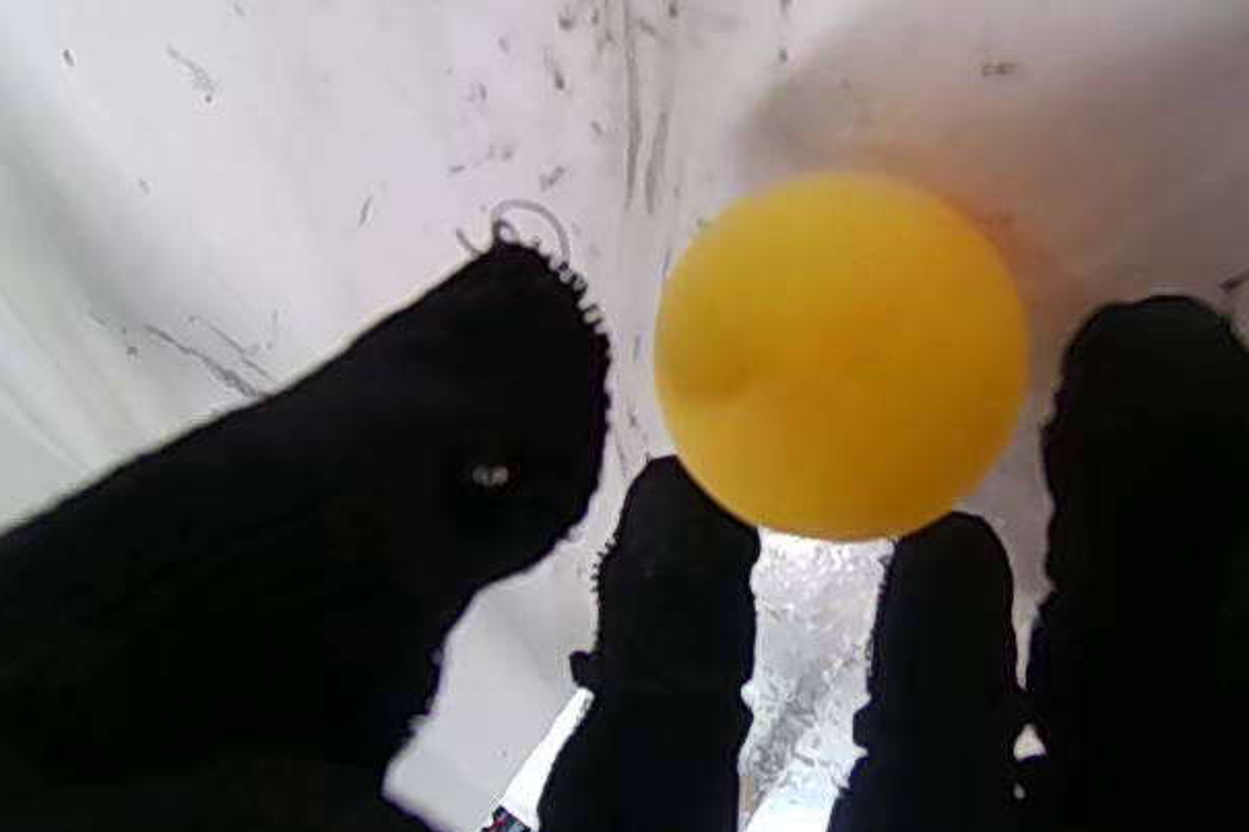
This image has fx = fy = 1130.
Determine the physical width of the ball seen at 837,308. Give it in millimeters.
Approximately 37 mm.
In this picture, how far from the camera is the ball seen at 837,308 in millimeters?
The depth is 107 mm.
